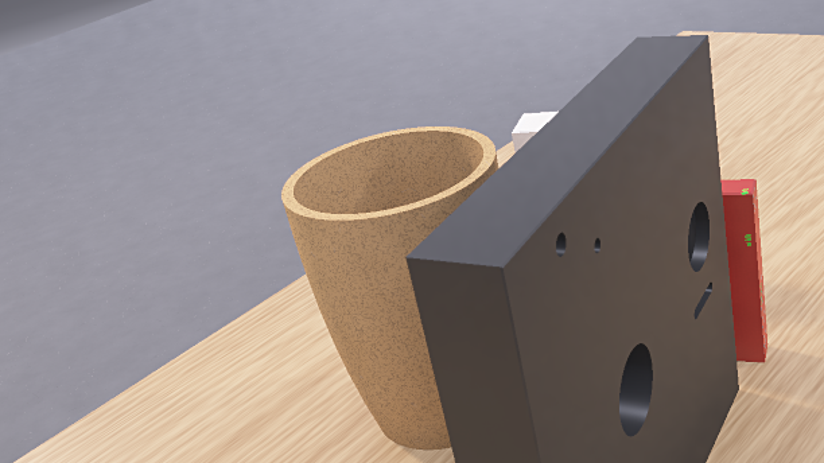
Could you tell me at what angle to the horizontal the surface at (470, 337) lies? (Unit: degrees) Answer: 90°
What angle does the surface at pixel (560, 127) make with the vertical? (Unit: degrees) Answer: 90°
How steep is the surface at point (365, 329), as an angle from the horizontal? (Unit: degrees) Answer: 86°
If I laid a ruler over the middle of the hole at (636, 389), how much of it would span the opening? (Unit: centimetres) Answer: 3cm
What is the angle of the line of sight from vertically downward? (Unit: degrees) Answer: 65°
